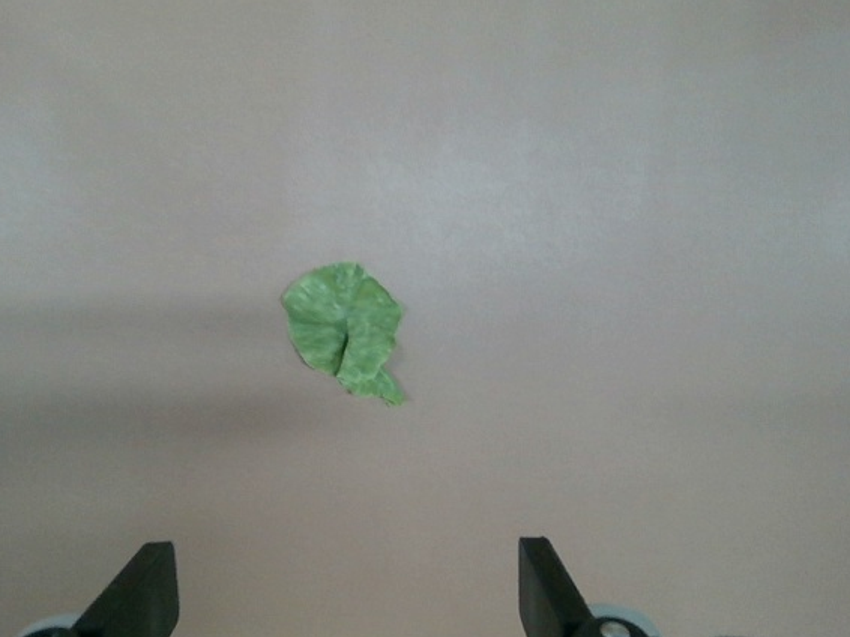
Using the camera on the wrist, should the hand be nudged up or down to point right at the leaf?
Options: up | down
up

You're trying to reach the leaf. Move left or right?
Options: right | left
left

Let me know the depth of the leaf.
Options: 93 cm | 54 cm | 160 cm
54 cm

